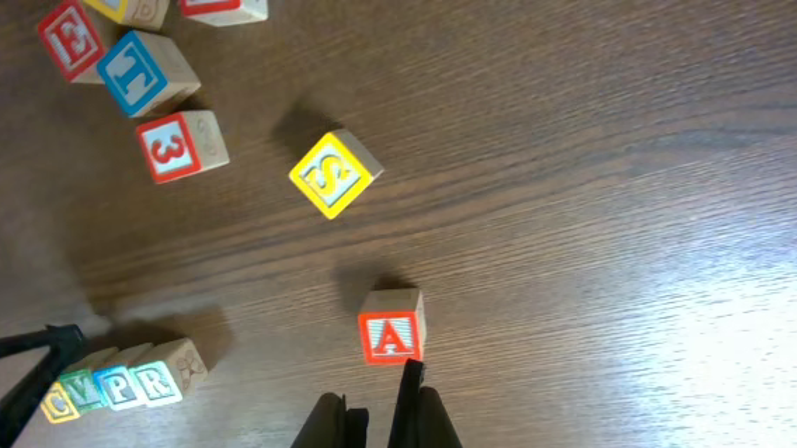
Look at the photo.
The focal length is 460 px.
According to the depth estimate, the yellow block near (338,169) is 215 millimeters from the camera.
